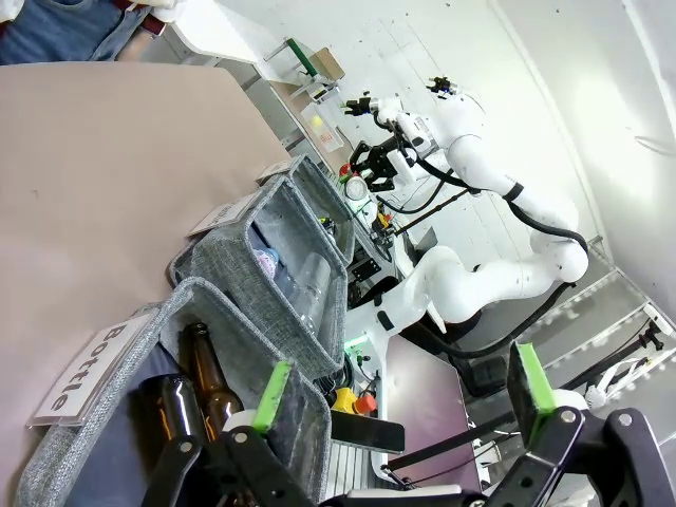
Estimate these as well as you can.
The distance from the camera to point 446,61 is 2.8m.
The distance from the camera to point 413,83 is 2.9m.
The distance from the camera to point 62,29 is 0.4m.
